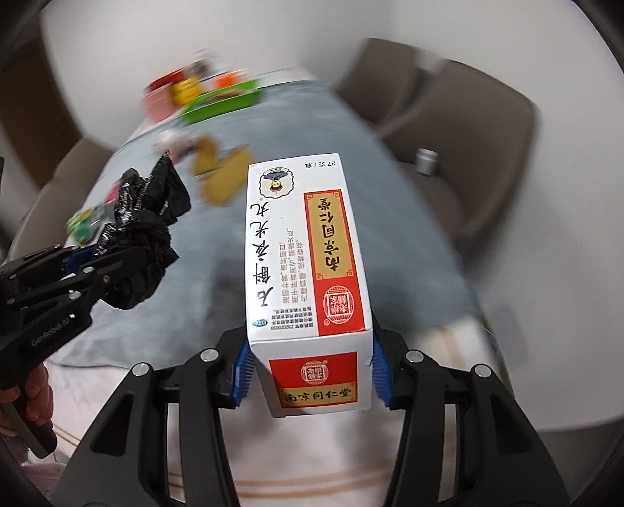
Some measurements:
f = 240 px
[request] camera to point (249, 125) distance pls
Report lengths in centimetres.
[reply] It's about 50 cm away.
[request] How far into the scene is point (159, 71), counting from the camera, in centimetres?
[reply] The camera is 72 cm from point (159, 71).
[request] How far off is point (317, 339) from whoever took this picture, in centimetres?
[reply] It's roughly 8 cm from the lens.
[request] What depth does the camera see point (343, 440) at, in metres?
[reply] Close to 0.17 m.
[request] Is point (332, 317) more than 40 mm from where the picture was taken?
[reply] yes
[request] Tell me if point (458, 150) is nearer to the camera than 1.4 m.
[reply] yes
